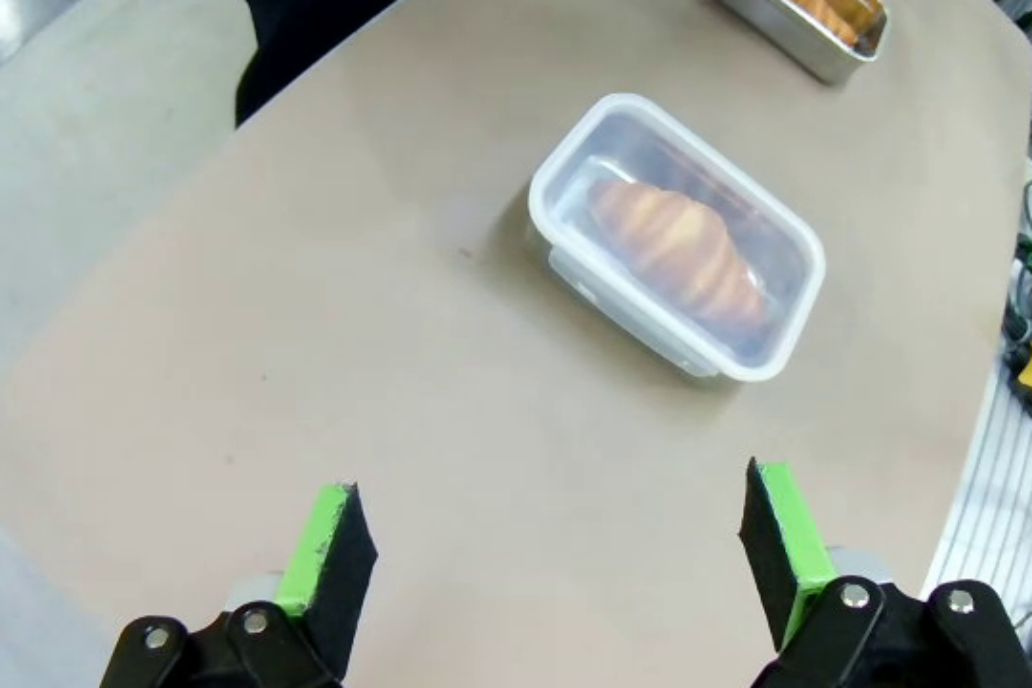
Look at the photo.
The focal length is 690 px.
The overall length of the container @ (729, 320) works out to 191 millimeters.
